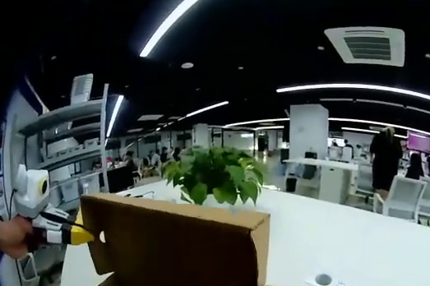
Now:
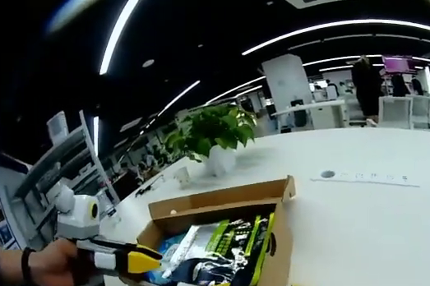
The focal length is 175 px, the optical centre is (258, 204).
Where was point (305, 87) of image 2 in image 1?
[323, 141]
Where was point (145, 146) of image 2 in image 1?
[155, 143]
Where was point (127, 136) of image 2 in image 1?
[142, 127]
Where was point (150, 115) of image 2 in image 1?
[170, 116]
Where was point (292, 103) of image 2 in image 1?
[306, 154]
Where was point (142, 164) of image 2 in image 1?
[146, 160]
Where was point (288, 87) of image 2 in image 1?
[308, 136]
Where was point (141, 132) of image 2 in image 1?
[158, 129]
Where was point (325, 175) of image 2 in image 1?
[320, 280]
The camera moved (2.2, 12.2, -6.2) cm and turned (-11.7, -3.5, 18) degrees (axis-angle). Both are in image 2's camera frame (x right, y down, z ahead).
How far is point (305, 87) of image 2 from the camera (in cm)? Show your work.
Same point in image 1: (323, 141)
Lens distortion: too large to triangulate
Depth ≈ 433.5 cm
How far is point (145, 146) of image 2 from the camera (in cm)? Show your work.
Same point in image 1: (155, 143)
Lens distortion: too large to triangulate
Depth ≈ 491.0 cm
